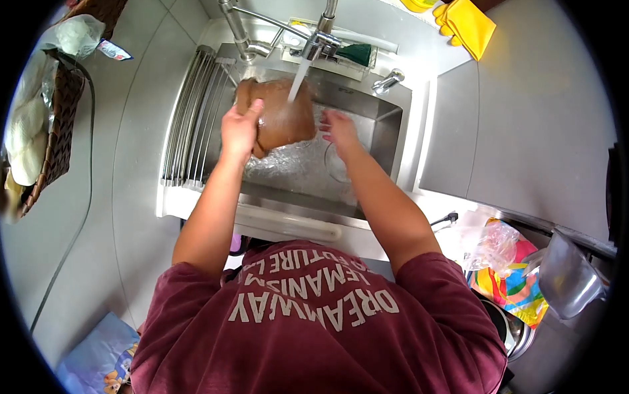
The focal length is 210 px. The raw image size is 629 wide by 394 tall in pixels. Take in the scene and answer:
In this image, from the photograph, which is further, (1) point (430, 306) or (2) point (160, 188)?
(2) point (160, 188)

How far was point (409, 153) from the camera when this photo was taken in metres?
0.536

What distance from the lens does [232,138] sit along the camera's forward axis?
30.3 centimetres

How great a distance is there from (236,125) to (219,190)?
0.356 ft

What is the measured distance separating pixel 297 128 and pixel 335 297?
0.295 meters

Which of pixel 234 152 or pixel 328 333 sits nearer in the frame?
pixel 328 333

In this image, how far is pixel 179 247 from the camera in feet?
0.881

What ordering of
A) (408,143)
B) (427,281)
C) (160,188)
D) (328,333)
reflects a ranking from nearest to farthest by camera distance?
(328,333)
(427,281)
(160,188)
(408,143)

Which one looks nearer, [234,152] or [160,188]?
[234,152]

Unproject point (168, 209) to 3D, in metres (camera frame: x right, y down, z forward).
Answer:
(-0.429, 0.039, 0.488)

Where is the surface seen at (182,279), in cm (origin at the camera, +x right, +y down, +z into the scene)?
(-18.7, 11.8, 23.0)

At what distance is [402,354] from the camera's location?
0.132 meters

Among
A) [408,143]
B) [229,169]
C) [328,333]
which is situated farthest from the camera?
[408,143]

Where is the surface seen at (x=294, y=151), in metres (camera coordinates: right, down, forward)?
(-0.070, -0.158, 0.697)

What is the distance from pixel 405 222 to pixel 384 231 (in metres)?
0.043

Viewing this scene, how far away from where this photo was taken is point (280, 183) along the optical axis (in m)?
0.704

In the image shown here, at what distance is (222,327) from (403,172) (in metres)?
0.550

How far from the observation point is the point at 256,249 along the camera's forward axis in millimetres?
521

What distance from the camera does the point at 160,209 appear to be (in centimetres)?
44.2

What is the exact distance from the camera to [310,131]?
0.385 m

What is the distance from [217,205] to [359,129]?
58.4 centimetres

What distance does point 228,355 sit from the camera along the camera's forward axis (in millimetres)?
131

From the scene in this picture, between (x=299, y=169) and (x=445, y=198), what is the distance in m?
0.541
